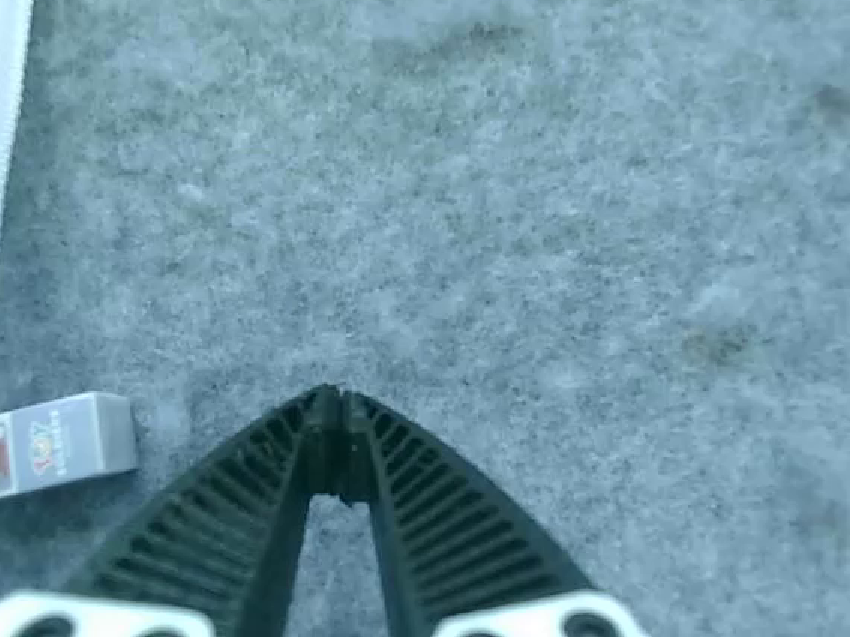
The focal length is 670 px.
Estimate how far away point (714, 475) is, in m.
0.134
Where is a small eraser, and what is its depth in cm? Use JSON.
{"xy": [48, 445], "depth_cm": 13.1}
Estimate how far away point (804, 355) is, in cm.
13.6
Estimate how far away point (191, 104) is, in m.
0.159
